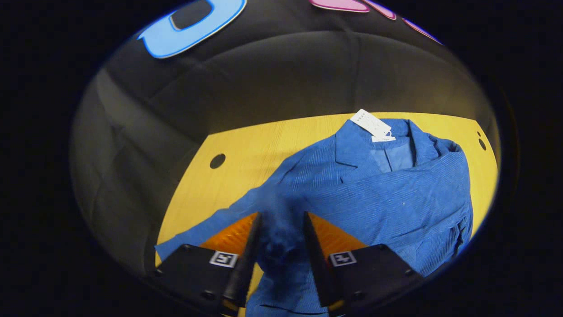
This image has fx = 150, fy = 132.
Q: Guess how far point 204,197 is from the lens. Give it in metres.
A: The camera is 0.320 metres from point 204,197.
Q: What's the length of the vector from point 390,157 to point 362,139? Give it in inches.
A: 3.0 inches or so.
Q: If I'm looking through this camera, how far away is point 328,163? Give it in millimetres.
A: About 265 millimetres.
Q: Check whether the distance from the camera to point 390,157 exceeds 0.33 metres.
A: no
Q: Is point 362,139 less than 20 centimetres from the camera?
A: no
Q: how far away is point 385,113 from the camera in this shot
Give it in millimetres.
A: Roughly 311 millimetres from the viewpoint.
